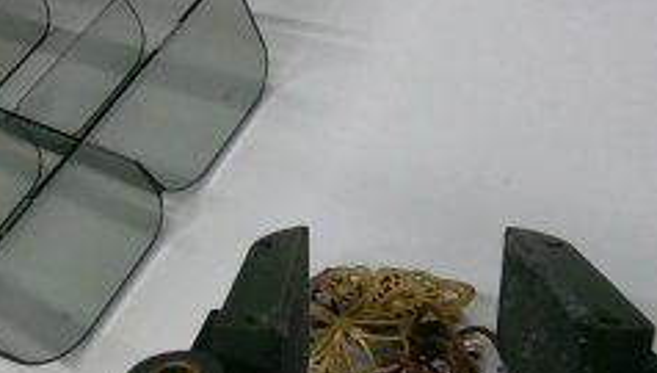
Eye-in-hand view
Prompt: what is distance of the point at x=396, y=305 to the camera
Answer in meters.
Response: Approximately 0.138 m

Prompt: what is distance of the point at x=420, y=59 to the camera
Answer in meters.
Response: Approximately 0.201 m

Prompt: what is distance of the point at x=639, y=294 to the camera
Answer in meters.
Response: Approximately 0.137 m

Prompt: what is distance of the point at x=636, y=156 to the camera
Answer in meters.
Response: Approximately 0.159 m

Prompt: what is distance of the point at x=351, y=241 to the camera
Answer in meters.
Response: Approximately 0.169 m

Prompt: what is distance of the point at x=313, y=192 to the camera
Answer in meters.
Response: Approximately 0.182 m

